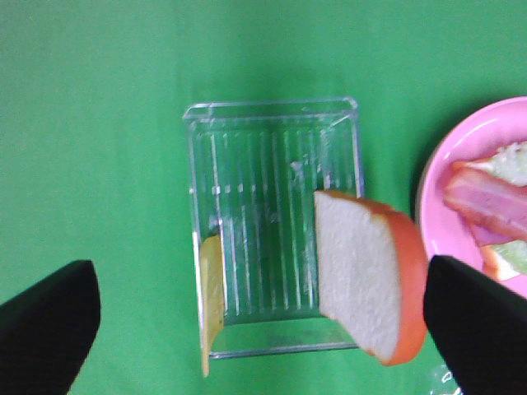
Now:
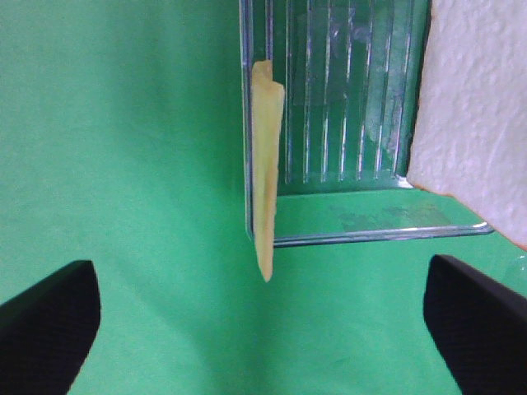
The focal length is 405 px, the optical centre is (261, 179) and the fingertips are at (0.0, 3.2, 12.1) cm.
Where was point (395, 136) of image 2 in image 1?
[308, 281]
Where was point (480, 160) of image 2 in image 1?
[343, 296]
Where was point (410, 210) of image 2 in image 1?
[318, 332]
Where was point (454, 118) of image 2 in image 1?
[331, 268]
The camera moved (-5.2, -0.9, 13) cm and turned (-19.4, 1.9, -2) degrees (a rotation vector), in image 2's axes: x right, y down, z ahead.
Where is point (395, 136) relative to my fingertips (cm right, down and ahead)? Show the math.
Same point in image 1: (308, 281)
Lens distortion: small
With the camera's turn undone = (308, 281) rotated by (19.4, -1.9, 2) degrees = (292, 143)
Shift in x = 292 − 395 = -103 px
Pixels from centre = 292 − 261 = 31 px
Depth = (focal length × move right − pixels from centre × move ahead) ÷ shift = (405 × (-5.2) − 31 × 13) ÷ (-103) = (-2106 − 403) ÷ (-103) = -2509 ÷ (-103) = 24.4 cm
Right of the camera = (x − centre x) × depth ÷ focal length = (395 − 261) × 24.4 ÷ 405 = 8.1 cm
Down from the camera = (y − centre y) × depth ÷ focal length = (136 − 179) × 24.4 ÷ 405 = -2.6 cm
From the fingertips = (right, down, depth) − fingertips = (8.1, -2.6, 24.4) − (0.0, 3.2, 12.1) = (8.1, -5.8, 12.3) cm
Between the fingers? no
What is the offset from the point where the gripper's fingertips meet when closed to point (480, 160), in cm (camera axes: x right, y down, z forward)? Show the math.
Same point in image 1: (343, 296)
Lens distortion: small
With the camera's turn undone = (343, 296) rotated by (19.4, -1.9, 2) degrees = (325, 158)
Shift in x = 325 − 480 = -155 px
Pixels from centre = 325 − 261 = 64 px
Depth = (focal length × move right − pixels from centre × move ahead) ÷ shift = (405 × (-5.2) − 64 × 13) ÷ (-155) = (-2106 − 832) ÷ (-155) = -2938 ÷ (-155) = 19.0 cm
Right of the camera ≈ 10.1 cm
Down from the camera ≈ -0.9 cm
From the fingertips = (right, down, depth) − fingertips = (10.1, -0.9, 19.0) − (0.0, 3.2, 12.1) = (10.1, -4.1, 6.9) cm
Between the fingers? no
